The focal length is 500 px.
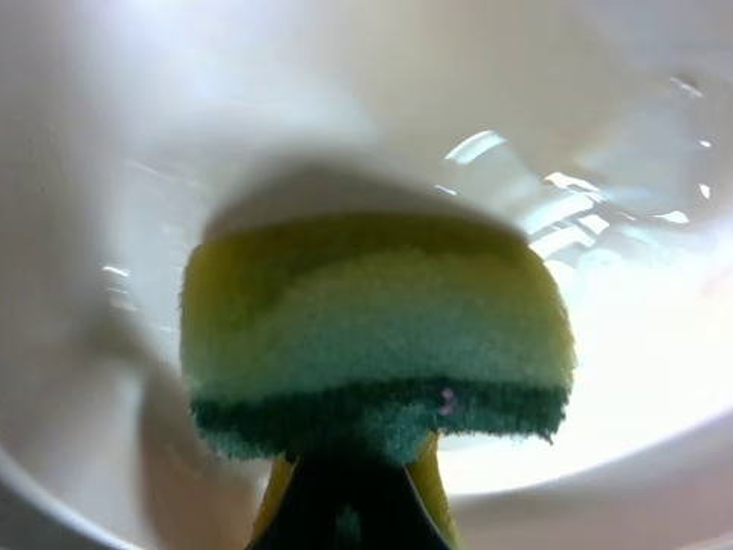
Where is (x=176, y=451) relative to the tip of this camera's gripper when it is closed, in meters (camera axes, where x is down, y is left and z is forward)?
(0.003, 0.037, 0.008)

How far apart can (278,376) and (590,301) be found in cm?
6.3

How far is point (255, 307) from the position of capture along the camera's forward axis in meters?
0.082

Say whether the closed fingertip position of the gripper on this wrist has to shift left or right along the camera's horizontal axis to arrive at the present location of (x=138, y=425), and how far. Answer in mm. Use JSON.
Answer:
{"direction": "left", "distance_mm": 43}

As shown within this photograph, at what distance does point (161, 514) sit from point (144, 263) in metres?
0.056

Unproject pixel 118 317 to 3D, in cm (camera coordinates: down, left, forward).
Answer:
(0.8, 4.6, 9.1)

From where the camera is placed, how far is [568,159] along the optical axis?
78mm

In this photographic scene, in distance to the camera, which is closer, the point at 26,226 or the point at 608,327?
the point at 26,226

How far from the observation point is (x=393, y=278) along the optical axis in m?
0.083

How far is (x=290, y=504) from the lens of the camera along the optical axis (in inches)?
2.56

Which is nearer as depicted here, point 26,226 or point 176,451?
point 26,226

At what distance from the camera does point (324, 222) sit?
0.083 meters

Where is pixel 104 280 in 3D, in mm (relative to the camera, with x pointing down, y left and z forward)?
(1, 46, 86)

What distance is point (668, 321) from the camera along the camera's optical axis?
104 millimetres

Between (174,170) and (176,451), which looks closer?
(174,170)

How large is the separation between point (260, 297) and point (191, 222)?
1.7cm

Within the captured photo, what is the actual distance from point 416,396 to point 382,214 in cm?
3.1

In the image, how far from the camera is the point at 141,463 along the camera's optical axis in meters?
0.101

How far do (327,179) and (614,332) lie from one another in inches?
2.72

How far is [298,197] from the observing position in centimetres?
8.1

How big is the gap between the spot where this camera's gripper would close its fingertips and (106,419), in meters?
0.049

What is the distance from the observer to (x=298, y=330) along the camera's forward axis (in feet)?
0.268

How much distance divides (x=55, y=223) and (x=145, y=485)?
58 millimetres

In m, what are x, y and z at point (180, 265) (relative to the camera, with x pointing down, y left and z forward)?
(-0.002, 0.033, 0.088)
